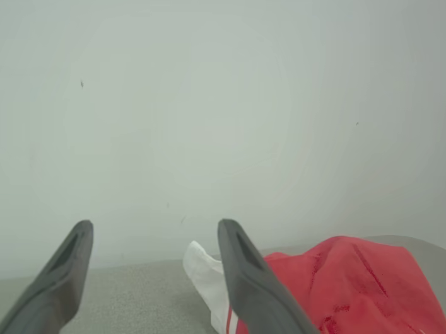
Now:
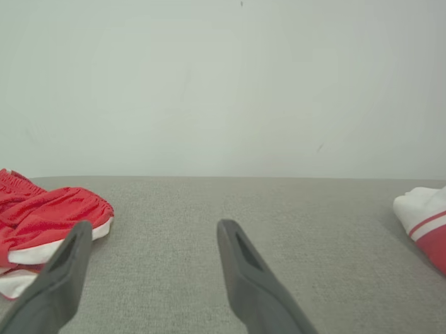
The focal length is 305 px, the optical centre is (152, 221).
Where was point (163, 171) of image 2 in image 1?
[14, 261]
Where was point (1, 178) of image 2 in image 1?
out of view
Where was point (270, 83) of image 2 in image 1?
[121, 165]
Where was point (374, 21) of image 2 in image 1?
[210, 108]
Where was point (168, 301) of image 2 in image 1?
out of view
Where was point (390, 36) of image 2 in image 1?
[225, 121]
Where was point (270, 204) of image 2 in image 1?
[115, 323]
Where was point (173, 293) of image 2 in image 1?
out of view
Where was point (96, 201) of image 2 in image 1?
out of view
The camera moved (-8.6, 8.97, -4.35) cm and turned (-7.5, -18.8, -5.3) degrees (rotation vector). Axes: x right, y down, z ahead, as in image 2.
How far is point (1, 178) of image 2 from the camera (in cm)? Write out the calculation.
Same point in image 1: out of view, so can't triangulate
Depth by eye ≈ 36.5 cm
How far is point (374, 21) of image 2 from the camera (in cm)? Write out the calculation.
Same point in image 1: (210, 108)
Lens distortion: too large to triangulate
Depth by eye ≈ 50.2 cm
